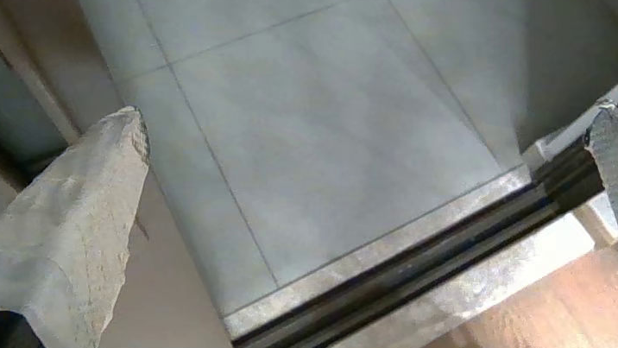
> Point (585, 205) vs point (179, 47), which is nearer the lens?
Point (585, 205).
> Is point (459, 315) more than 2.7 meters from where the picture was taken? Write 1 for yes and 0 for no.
0
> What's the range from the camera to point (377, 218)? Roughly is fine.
About 1.3 meters.
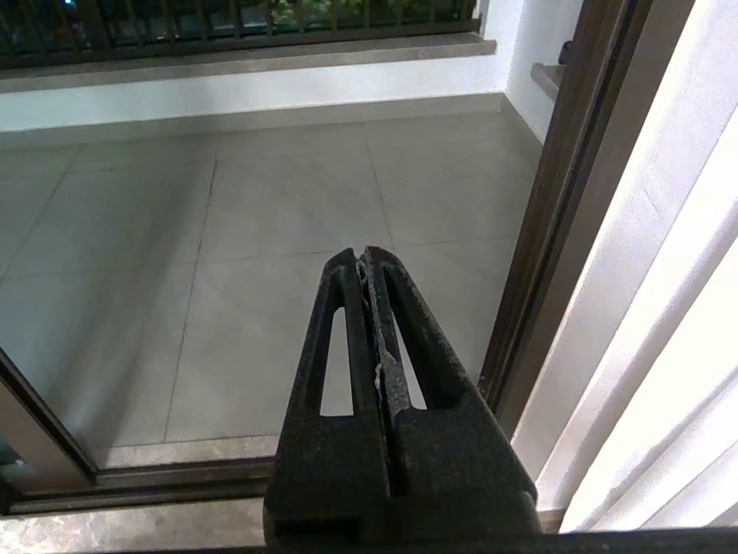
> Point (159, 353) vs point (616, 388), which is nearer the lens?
Point (616, 388).
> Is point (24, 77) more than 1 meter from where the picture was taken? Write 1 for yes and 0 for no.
1
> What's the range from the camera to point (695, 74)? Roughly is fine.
About 0.4 meters.
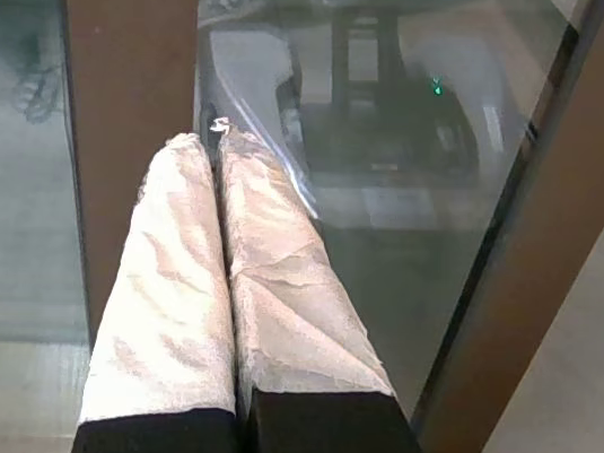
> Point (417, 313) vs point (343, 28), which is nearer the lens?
Point (343, 28).
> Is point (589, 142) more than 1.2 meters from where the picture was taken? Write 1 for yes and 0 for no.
0
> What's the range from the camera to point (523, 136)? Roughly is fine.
About 0.7 meters.
